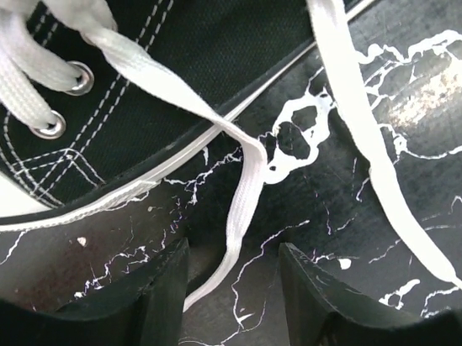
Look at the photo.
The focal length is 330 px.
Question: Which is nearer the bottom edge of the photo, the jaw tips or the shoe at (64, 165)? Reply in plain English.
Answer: The jaw tips are closer to the bottom edge than the shoe at (64, 165).

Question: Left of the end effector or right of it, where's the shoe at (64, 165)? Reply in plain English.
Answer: Measured against the claw, the shoe at (64, 165) lies left.

